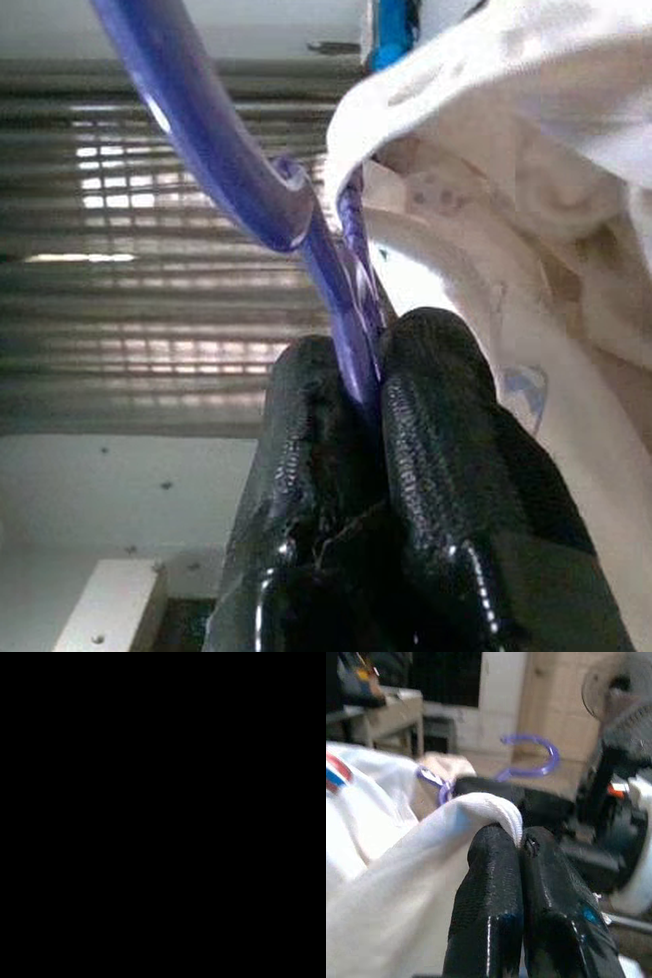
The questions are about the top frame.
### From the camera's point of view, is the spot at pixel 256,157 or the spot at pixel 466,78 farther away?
Between the spot at pixel 466,78 and the spot at pixel 256,157, the one lying at greater depth is the spot at pixel 466,78.

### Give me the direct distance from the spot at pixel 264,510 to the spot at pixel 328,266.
The spot at pixel 264,510 and the spot at pixel 328,266 are 28 mm apart.

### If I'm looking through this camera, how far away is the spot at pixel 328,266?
From where the picture was taken, the spot at pixel 328,266 is about 75 mm away.

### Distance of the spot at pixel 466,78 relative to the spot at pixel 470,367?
Taking depth into account, the spot at pixel 470,367 and the spot at pixel 466,78 are 53 mm apart.

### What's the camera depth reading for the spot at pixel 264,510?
The scene depth at the spot at pixel 264,510 is 65 mm.

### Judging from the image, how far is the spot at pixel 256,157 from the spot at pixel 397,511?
The distance separating the spot at pixel 256,157 and the spot at pixel 397,511 is roughly 37 mm.

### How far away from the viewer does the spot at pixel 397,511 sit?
The spot at pixel 397,511 appears at a camera distance of 64 mm.

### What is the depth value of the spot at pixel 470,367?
From where the picture was taken, the spot at pixel 470,367 is about 77 mm away.

